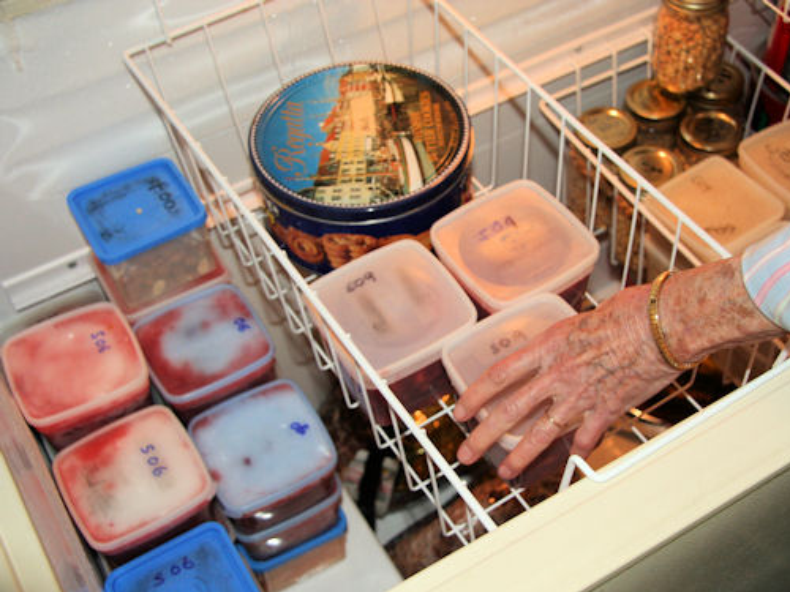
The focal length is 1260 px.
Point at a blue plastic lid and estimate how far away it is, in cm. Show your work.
Pixel: (136, 210)
Edges: (78, 223), (196, 194)
Size in the image = sqrt((196 - 78)**2 + (223 - 194)**2) = 122 px
Physical size ~ 11.1 cm
Distance = focal length * physical size / size in the image = 1260 * 11.1 / 122 = 114.6 cm
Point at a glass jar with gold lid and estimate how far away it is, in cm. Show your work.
Pixel: (585, 168)
Edges: (583, 223), (610, 108)
Size in the image = sqrt((610 - 583)**2 + (223 - 108)**2) = 118 px
Physical size ~ 12.5 cm
Distance = focal length * physical size / size in the image = 1260 * 12.5 / 118 = 133.5 cm
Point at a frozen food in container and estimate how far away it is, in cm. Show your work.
Pixel: (496, 349)
Edges: (501, 311), (523, 483)
Size in the image = sqrt((523 - 501)**2 + (483 - 311)**2) = 173 px
Physical size ~ 14.5 cm
Distance = focal length * physical size / size in the image = 1260 * 14.5 / 173 = 105.6 cm
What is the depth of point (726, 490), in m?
0.834
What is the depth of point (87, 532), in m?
1.034
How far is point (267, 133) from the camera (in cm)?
111.5
